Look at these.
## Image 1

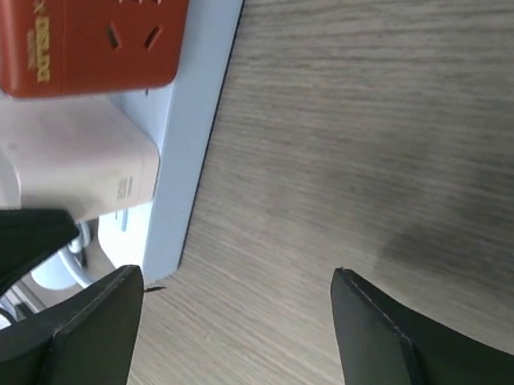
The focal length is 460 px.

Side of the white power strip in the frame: left.
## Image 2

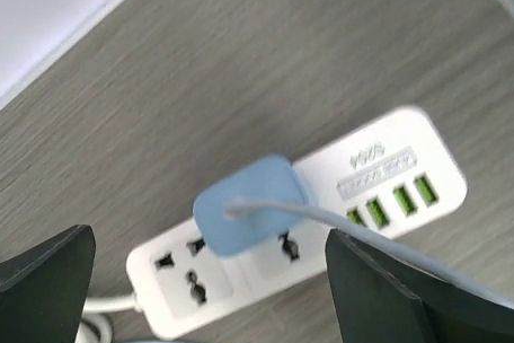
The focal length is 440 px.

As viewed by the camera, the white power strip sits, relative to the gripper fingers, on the right.
